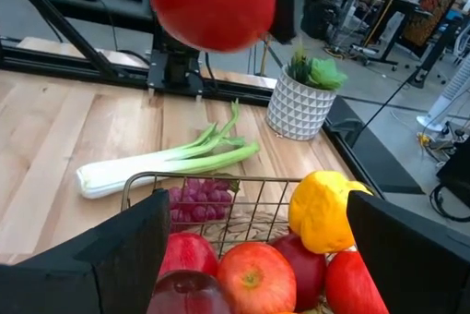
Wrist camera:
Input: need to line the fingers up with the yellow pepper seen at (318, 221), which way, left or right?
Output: Right
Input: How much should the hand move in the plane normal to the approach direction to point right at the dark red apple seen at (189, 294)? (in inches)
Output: Left 1.6 inches, then down 4.1 inches
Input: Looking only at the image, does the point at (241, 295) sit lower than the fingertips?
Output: Yes
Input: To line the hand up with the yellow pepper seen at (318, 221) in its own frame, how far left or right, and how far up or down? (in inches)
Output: Right 2.8 inches, then down 4.5 inches
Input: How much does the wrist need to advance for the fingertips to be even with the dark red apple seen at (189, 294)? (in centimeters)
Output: Roughly 5.8 centimeters
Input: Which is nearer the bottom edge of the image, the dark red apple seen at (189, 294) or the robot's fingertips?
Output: The dark red apple seen at (189, 294)
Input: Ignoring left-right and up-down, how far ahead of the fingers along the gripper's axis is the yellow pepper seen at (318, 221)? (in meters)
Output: Roughly 0.156 meters
